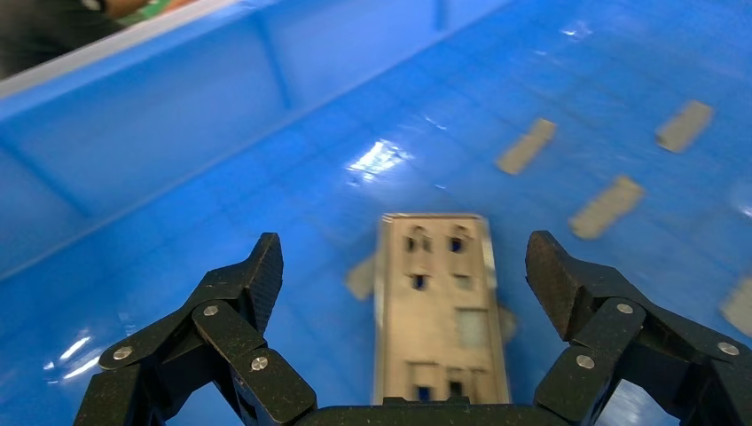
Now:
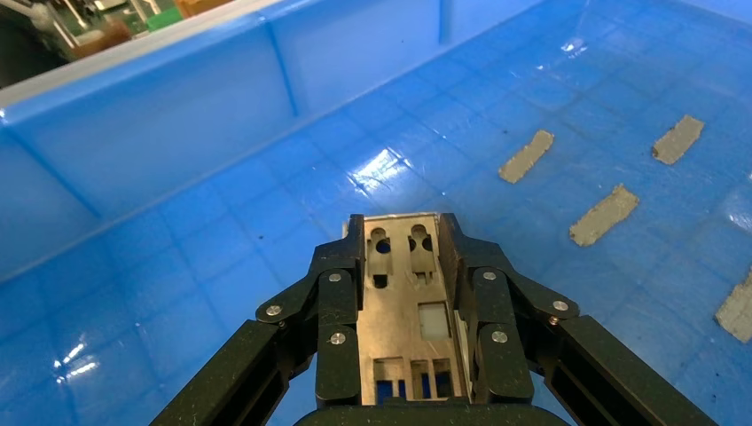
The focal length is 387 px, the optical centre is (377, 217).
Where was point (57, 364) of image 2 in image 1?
[50, 366]
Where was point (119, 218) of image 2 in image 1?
[110, 217]
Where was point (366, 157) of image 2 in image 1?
[361, 150]
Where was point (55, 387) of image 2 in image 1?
[48, 390]
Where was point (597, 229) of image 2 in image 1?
[600, 222]
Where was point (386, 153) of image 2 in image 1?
[381, 145]
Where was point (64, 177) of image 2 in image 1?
[50, 176]
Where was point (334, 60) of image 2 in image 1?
[327, 50]
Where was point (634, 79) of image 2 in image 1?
[639, 64]
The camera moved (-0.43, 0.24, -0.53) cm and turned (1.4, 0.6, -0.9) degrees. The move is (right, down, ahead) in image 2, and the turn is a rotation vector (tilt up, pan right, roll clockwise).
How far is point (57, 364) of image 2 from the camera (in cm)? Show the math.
In image 1: (50, 366)
Lens distortion: small
Corrected for the turn = (50, 366) rotated by (-1.4, -0.6, 0.9) degrees = (37, 373)
Disparity in x = 37 - 57 = -20 px
Pixels from centre = 37 - 377 = -340 px
Depth = (focal length · move right - pixels from centre · move ahead) / disparity = (387 · (-0.43) - (-340) · (-0.53)) / (-20) = (-166.41 - 180.2) / (-20) = -346.61 / (-20) = 17.3 cm
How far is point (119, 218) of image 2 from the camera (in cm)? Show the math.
In image 1: (110, 217)
Lens distortion: small
Corrected for the turn = (110, 217) rotated by (-1.4, -0.6, 0.9) degrees = (104, 222)
Disparity in x = 104 - 119 = -15 px
Pixels from centre = 104 - 377 = -273 px
Depth = (focal length · move right - pixels from centre · move ahead) / disparity = (387 · (-0.43) - (-273) · (-0.53)) / (-15) = (-166.41 - 144.69) / (-15) = -311.1 / (-15) = 20.7 cm
